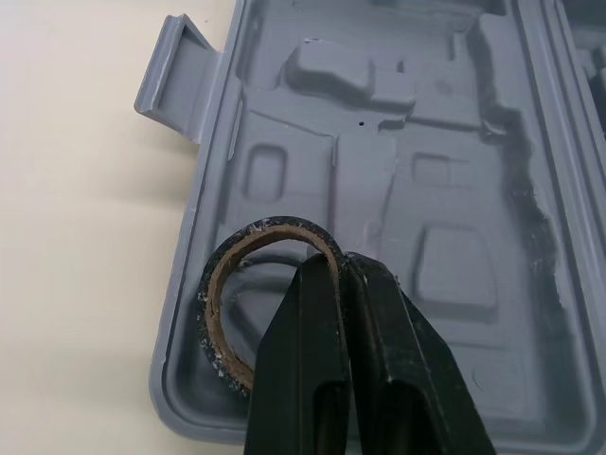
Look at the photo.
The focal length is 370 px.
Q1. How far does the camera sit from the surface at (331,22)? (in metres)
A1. 0.167 m

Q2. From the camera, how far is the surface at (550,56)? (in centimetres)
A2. 14.7 cm

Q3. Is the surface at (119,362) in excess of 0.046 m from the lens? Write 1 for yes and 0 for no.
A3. 1

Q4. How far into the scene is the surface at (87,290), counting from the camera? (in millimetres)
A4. 117 mm

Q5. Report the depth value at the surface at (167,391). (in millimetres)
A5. 87 mm

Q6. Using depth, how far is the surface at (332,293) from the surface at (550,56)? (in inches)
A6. 5.6 in

